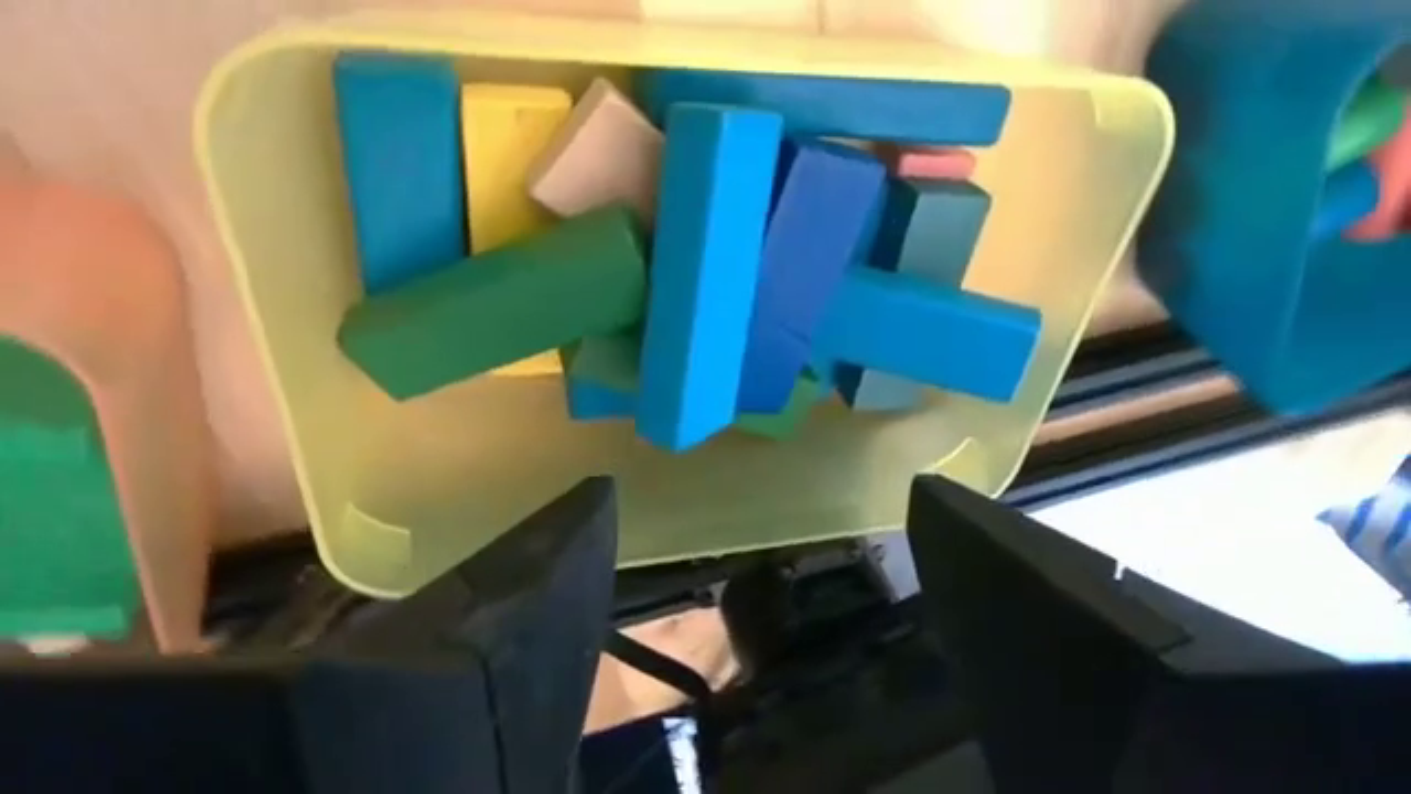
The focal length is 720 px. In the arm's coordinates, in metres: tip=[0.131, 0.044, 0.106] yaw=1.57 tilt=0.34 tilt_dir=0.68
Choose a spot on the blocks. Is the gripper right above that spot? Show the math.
Blocks: pixel (711, 265)
Where the gripper would land: (699, 346)
Offset right in the image ≈ 0.002 m
Offset up in the image ≈ 0.018 m
Image right, in the arm's axes = (cos(yaw), sin(yaw)) = (cos(1.57), sin(1.57)) = (0.001, 1.000)
Image up, in the arm's axes = (-sin(yaw), cos(yaw)) = (-1.000, 0.001)
Move = offset right × image right + offset up × image up = 0.002 × (0.001, 1.000) + 0.018 × (-1.000, 0.001) = (-0.018, 0.002) m
New position = tip + move = (0.131, 0.044) + (-0.018, 0.002) = (0.113, 0.046) m
Length of the move = √((-0.018)² + 0.002²) = 0.018 m
Lined up (within 0.02 m)? 0.018 < 0.02, so yes
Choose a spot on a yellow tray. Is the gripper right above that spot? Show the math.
Yellow tray: pixel (261, 243)
Where the gripper would land: (699, 346)
Offset right in the image ≈ -0.076 m
Offset up in the image ≈ 0.030 m
Image right, in the arm's axes = (cos(yaw), sin(yaw)) = (cos(1.57), sin(1.57)) = (0.001, 1.000)
Image up, in the arm's axes = (-sin(yaw), cos(yaw)) = (-1.000, 0.001)
Move = offset right × image right + offset up × image up = -0.076 × (0.001, 1.000) + 0.030 × (-1.000, 0.001) = (-0.030, -0.076) m
New position = tip + move = (0.131, 0.044) + (-0.030, -0.076) = (0.101, -0.032) m
Length of the move = √((-0.030)² + (-0.076)²) = 0.082 m
Lined up (within 0.02 m)? 0.082 ≥ 0.02, so no
